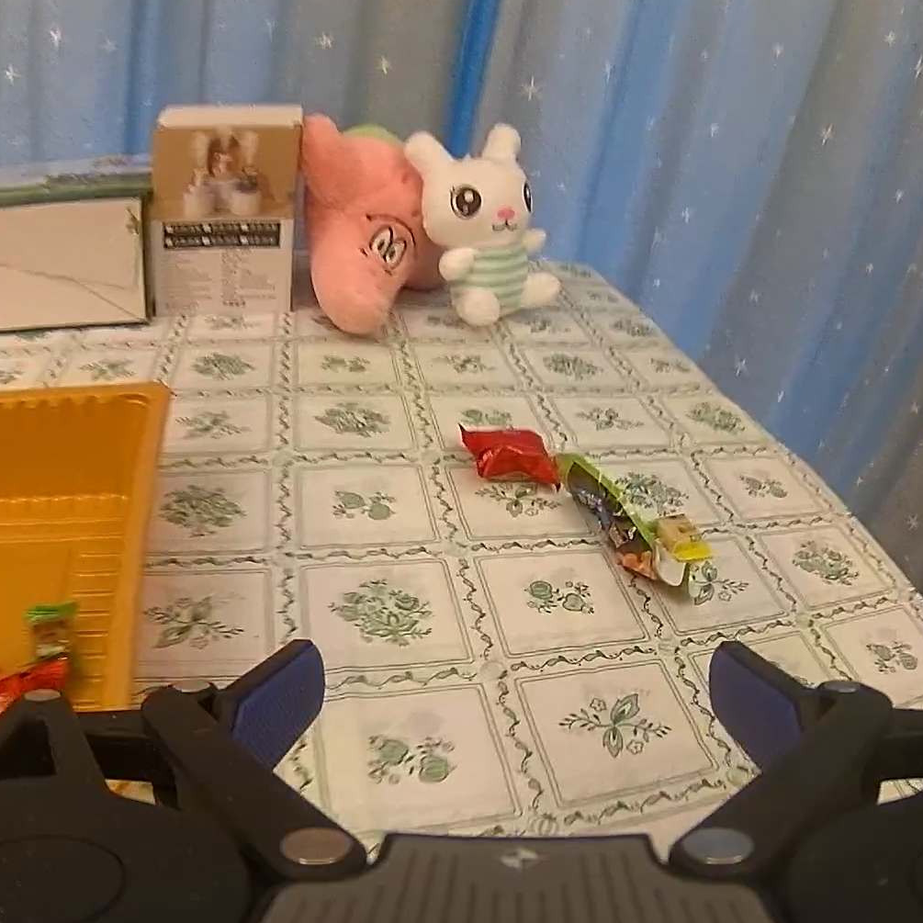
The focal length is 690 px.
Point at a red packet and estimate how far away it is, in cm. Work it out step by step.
Location: (507, 453)
Edge pixels: (466, 450), (554, 459)
Span in pixels = sqrt((554 - 466)**2 + (459 - 450)**2) = 88 px
Physical span ~ 5.8 cm
Distance = focal length * physical span / span in pixels = 690 * 5.8 / 88 = 45.5 cm
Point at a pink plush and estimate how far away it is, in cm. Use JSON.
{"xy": [360, 232], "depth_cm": 58.5}
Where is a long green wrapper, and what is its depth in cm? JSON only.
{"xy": [613, 513], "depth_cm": 41.4}
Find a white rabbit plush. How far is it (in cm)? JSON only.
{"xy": [484, 230], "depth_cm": 59.0}
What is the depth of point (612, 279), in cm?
92.3
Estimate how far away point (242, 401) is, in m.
0.472
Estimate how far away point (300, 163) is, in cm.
54.1
